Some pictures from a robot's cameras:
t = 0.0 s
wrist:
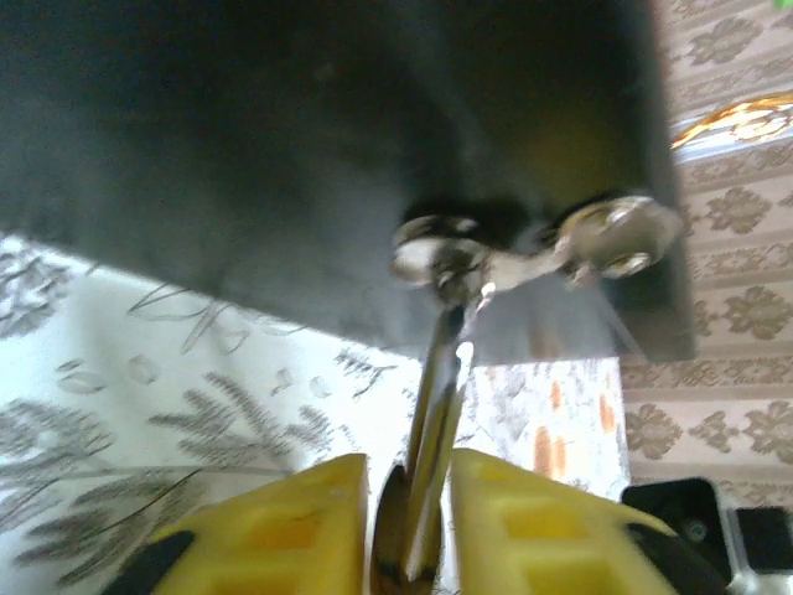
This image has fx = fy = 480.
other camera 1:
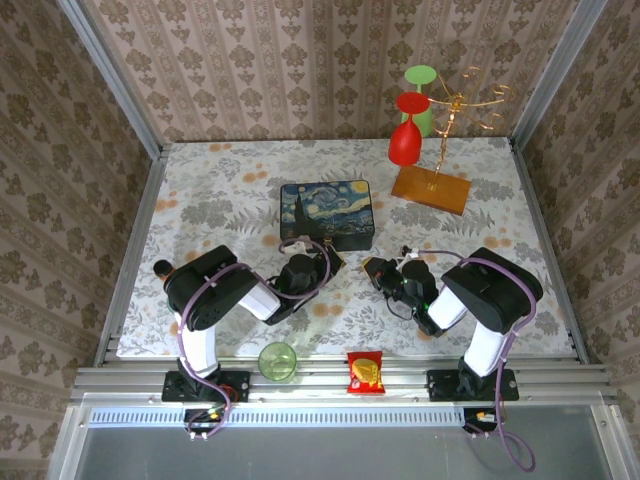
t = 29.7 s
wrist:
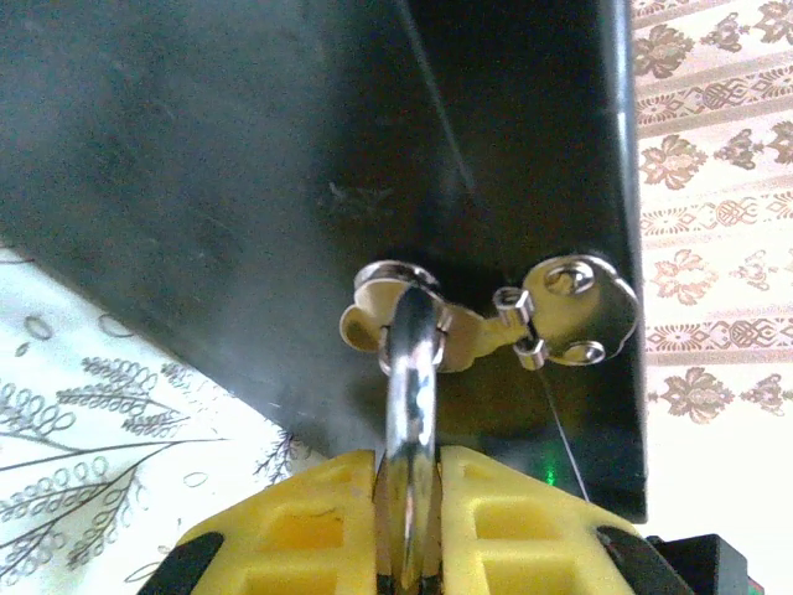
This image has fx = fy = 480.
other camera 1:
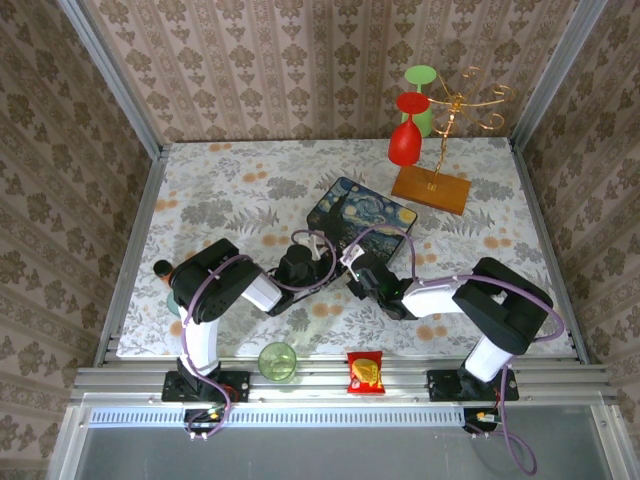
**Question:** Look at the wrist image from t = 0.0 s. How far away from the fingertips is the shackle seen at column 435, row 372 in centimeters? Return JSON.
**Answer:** {"value_cm": 3.0}

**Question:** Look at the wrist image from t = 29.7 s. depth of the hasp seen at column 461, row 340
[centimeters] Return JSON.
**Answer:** {"value_cm": 7.5}

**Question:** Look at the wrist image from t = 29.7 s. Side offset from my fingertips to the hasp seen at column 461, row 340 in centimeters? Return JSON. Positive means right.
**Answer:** {"right_cm": 0.8}

